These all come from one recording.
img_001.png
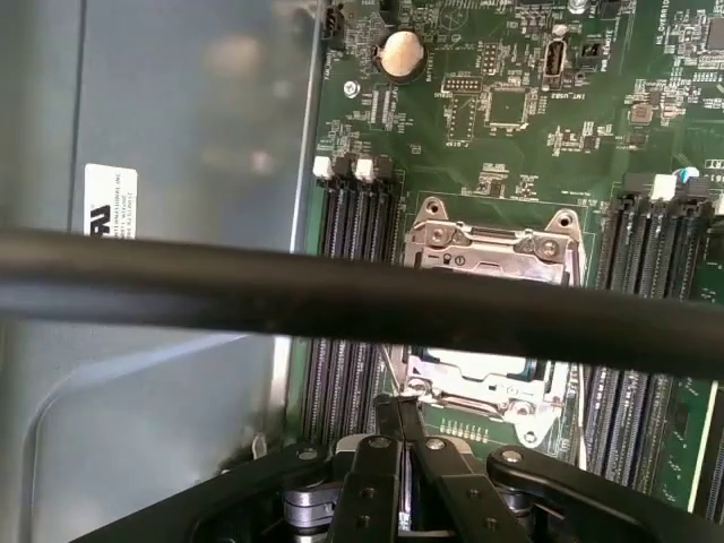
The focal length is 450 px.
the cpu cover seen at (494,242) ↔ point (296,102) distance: 10.9 cm
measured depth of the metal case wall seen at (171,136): 13.7 cm
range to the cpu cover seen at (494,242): 18.8 cm
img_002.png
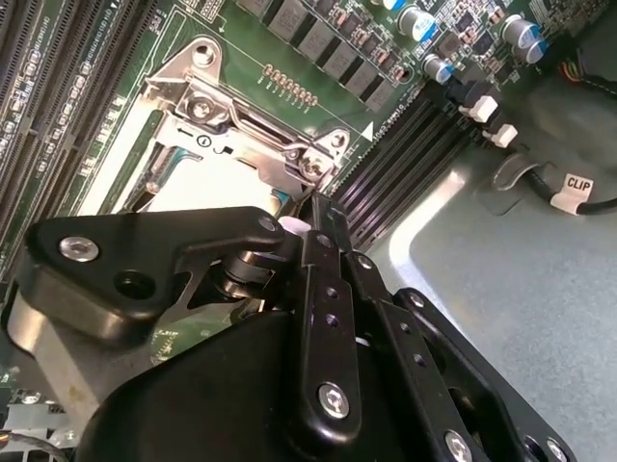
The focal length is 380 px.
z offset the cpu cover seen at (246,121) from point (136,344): 5.3 cm
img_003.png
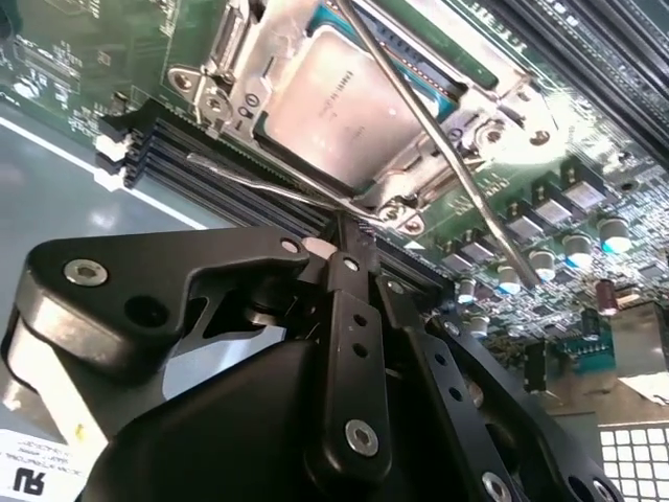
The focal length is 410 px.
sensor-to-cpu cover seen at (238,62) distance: 11.3 cm
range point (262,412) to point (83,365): 3.0 cm
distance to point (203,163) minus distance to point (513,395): 5.5 cm
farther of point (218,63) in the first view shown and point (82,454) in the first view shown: Point (218,63) in the first view shown
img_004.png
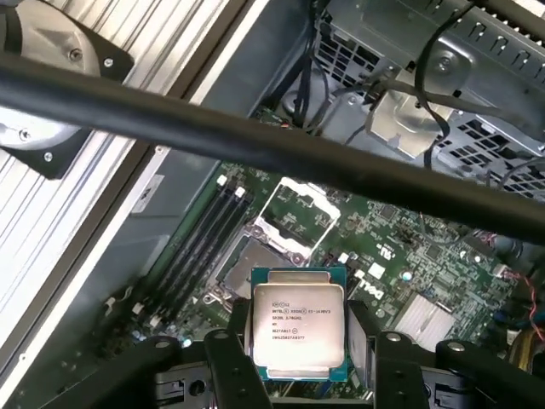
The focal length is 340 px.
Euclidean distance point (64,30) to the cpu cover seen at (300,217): 28.9 cm
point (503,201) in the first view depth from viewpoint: 19.2 cm
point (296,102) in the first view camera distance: 20.3 cm
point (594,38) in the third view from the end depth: 14.5 cm
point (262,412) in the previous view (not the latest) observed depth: 6.7 cm
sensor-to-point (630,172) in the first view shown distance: 17.6 cm
